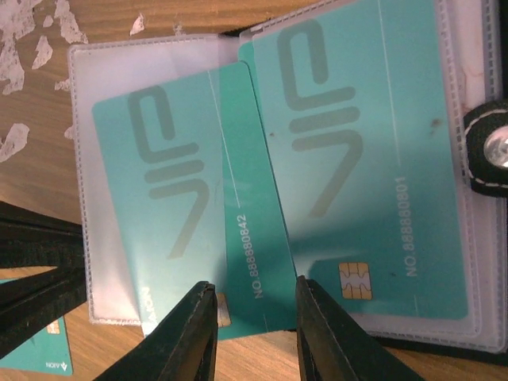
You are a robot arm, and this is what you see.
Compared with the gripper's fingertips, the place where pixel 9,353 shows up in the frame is lower.
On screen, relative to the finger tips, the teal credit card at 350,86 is higher.
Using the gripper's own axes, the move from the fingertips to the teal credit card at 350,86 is 25 mm right, 60 mm up and 15 mm forward.
